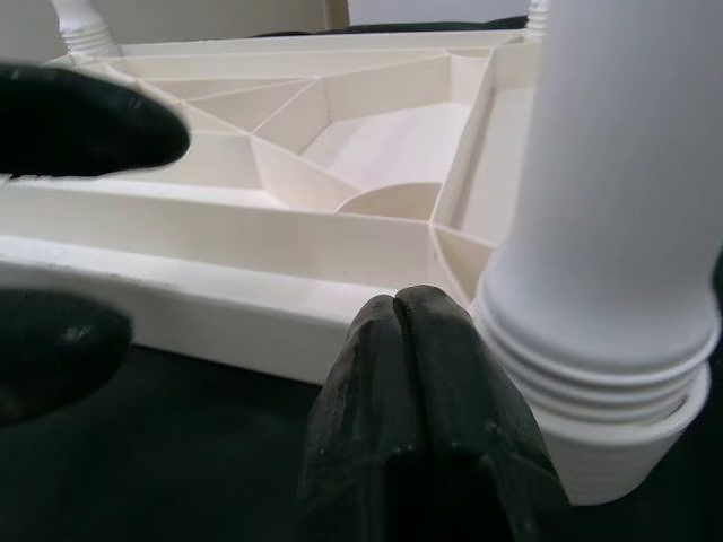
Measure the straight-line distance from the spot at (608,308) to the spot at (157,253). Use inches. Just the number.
6.9
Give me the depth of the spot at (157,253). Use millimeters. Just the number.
196
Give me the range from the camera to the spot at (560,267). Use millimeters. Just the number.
84
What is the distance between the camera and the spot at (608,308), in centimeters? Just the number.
8.4
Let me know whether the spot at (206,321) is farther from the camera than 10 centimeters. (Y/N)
Y
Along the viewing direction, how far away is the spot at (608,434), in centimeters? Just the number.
9.5
